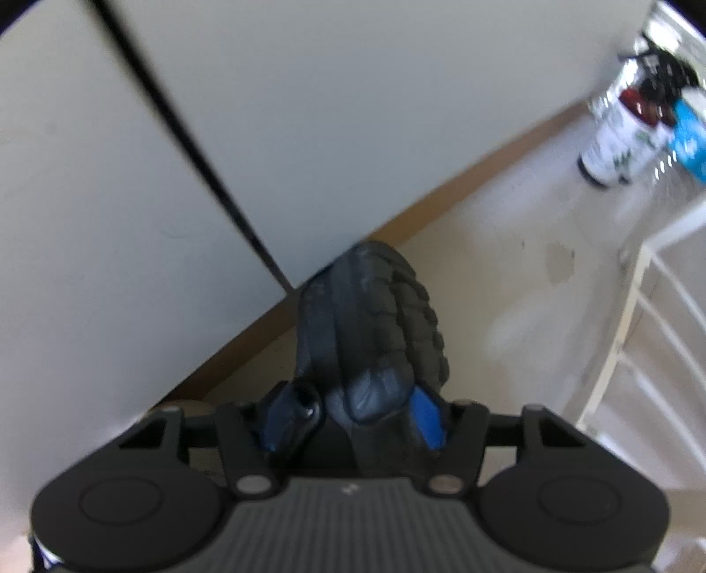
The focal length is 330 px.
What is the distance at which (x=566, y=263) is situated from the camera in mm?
262

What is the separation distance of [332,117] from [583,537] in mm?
147

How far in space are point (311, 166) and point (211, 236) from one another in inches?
2.02

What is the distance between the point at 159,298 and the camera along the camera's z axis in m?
0.130

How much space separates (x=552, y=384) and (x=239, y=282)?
255 mm

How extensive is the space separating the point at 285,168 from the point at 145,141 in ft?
0.198

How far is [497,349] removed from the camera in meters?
0.249

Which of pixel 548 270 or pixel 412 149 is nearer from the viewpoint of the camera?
pixel 412 149

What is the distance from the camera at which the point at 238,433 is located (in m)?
0.079

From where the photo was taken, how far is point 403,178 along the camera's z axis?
174 millimetres

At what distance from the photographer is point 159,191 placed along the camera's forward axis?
0.290 ft

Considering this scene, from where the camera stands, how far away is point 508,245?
0.892ft

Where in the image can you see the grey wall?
[308,110]

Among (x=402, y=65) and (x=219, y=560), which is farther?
(x=402, y=65)

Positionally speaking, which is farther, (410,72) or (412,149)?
(412,149)

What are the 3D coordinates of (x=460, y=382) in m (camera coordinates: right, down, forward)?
(0.089, 0.056, 0.245)

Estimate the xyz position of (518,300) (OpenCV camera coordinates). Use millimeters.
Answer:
(149, -10, 258)

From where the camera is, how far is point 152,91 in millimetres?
59
